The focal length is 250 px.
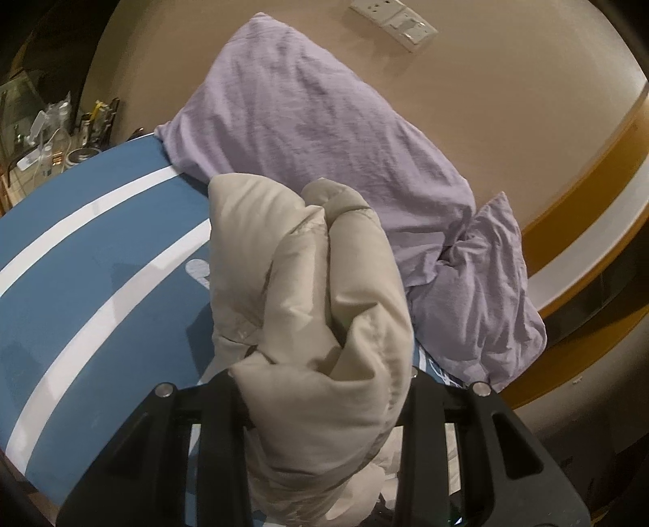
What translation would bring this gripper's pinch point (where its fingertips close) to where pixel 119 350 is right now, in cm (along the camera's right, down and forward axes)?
(-20.3, 5.1, 4.4)

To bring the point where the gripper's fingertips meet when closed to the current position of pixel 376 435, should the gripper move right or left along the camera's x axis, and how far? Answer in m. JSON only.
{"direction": "right", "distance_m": 0.017}

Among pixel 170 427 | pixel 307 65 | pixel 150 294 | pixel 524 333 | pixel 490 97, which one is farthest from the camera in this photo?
pixel 524 333

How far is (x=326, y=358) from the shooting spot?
0.253 feet

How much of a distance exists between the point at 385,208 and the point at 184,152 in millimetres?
362

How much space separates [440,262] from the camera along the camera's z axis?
53.3 cm

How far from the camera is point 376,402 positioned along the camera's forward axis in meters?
0.06

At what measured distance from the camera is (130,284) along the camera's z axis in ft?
0.72

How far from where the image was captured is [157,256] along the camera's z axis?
26.5 centimetres

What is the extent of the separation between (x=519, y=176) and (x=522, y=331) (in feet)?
1.43

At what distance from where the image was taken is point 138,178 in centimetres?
29.4

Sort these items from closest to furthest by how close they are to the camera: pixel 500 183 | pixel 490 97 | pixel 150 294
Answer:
1. pixel 150 294
2. pixel 490 97
3. pixel 500 183

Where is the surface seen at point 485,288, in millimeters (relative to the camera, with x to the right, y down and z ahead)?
(378, 55, 491)

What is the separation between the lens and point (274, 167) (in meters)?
0.37

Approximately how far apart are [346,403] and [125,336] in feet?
0.81

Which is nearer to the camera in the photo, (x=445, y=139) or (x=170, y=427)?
(x=170, y=427)

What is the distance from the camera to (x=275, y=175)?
1.244 ft

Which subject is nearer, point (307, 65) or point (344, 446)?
point (344, 446)

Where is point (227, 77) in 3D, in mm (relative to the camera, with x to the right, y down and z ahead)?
(-168, -330, 323)

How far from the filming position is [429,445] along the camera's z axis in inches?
1.78

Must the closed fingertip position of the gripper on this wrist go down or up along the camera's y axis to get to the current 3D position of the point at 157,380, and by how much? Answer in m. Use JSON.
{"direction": "down", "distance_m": 0.081}

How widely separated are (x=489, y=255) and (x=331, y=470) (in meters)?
0.57

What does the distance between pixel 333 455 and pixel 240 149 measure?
410mm

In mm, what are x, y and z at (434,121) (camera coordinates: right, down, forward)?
(232, -298, 421)

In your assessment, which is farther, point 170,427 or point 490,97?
point 490,97

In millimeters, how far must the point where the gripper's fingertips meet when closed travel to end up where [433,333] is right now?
496
